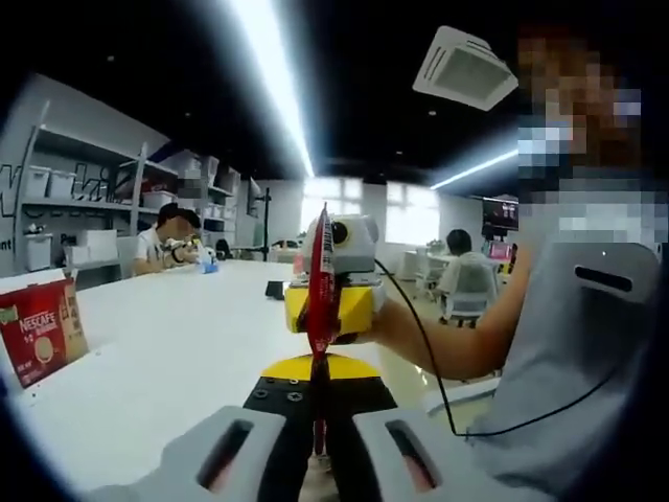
### Which of the spot at 331,76 and the spot at 238,170 is at the front, depth-wise?
I'd say the spot at 331,76.

### Which of the spot at 175,190 and the spot at 281,182 is at the front, depth-wise?
I'd say the spot at 175,190.

### Which of the spot at 332,89 and the spot at 192,182 is at the front, depth-wise?
I'd say the spot at 332,89.

### Please tell me the depth of the spot at 391,228 as seen from the camera. Give it in m.
4.85 m from the camera.

